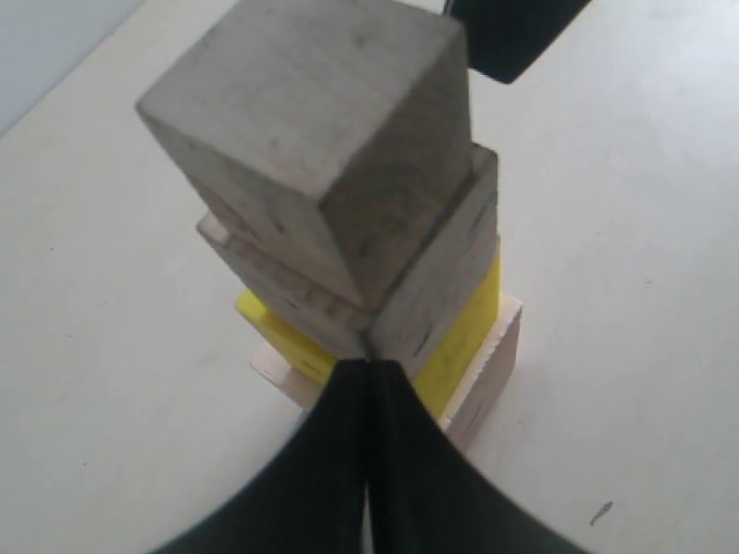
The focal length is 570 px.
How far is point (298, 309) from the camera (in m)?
0.129
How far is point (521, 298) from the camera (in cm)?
30.5
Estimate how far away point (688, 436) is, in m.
0.259
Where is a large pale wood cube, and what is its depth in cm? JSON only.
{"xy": [314, 115], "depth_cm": 8.3}
